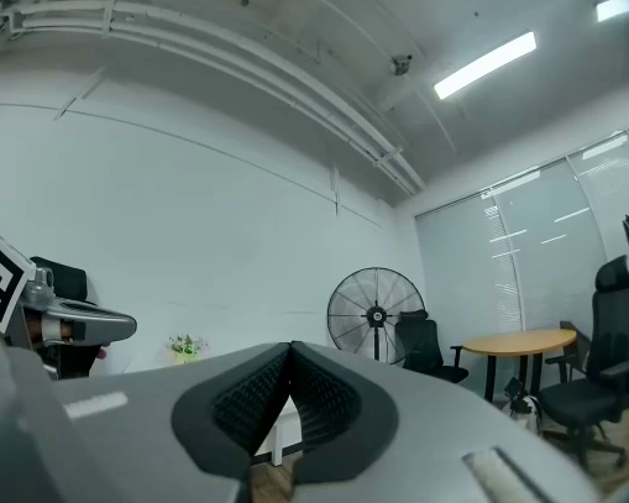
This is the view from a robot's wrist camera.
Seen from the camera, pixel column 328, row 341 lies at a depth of 1.4 m.
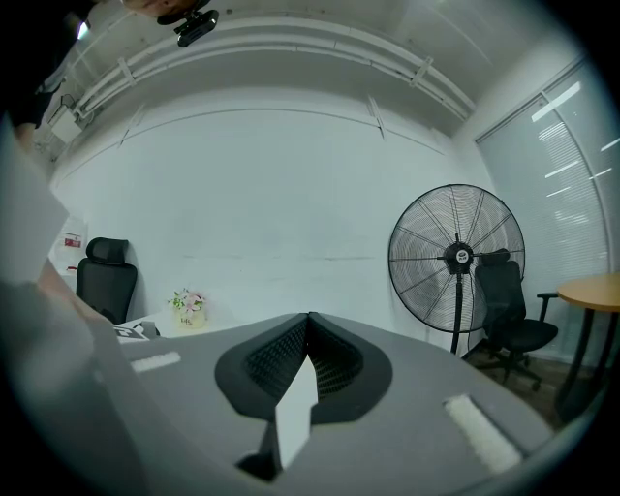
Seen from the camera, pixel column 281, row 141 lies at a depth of 0.8 m.
